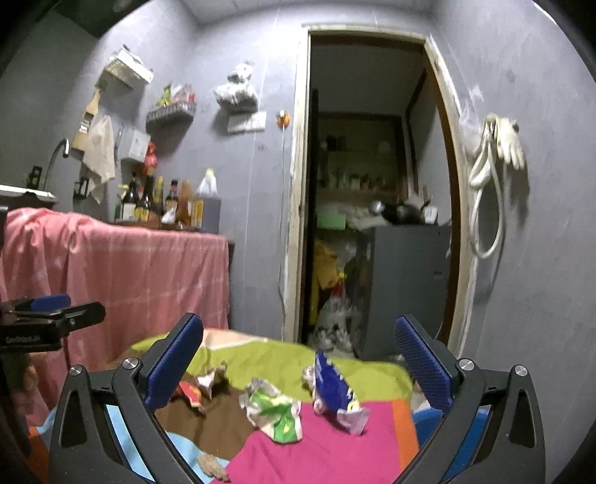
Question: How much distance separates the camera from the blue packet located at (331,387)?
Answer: 262 millimetres

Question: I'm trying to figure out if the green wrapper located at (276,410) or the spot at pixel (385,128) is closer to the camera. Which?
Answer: the green wrapper located at (276,410)

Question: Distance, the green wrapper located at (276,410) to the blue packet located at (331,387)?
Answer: 81 millimetres

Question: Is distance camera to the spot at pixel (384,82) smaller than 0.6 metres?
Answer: no

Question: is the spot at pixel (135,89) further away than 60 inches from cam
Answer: no

